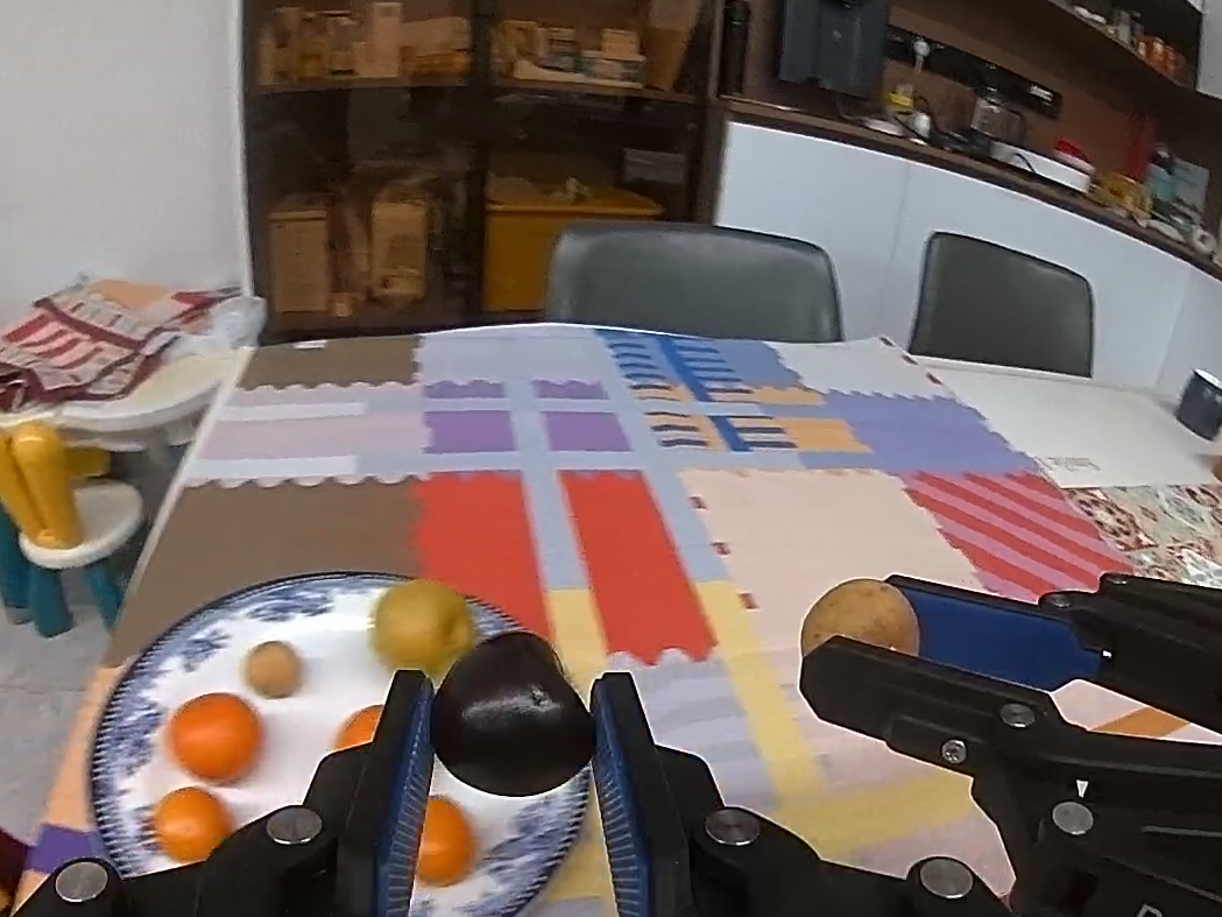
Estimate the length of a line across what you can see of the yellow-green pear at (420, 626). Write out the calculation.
Actual size ~ 4.5 cm
Edge pixels: (382, 662), (457, 593)
Apparent size = sqrt((457 - 382)**2 + (662 - 593)**2) = 102 px
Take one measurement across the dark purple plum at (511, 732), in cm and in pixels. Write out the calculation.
Actual size ~ 2.8 cm
Edge pixels: (465, 652), (546, 791)
Apparent size = sqrt((546 - 465)**2 + (791 - 652)**2) = 161 px
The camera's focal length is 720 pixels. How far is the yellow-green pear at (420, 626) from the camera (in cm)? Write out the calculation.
Depth = focal length * actual size / apparent size = 720 * 4.5 / 102 = 31.8 cm
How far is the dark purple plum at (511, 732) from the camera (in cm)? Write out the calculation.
Depth = focal length * actual size / apparent size = 720 * 2.8 / 161 = 12.5 cm
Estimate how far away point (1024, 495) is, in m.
0.505
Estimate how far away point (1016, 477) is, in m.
0.529
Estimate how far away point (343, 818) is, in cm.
8.3
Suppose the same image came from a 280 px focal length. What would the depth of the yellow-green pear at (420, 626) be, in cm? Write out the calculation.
Depth = focal length * actual size / apparent size = 280 * 4.5 / 102 = 12.4 cm
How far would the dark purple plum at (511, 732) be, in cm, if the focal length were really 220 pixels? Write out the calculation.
Depth = focal length * actual size / apparent size = 220 * 2.8 / 161 = 3.8 cm
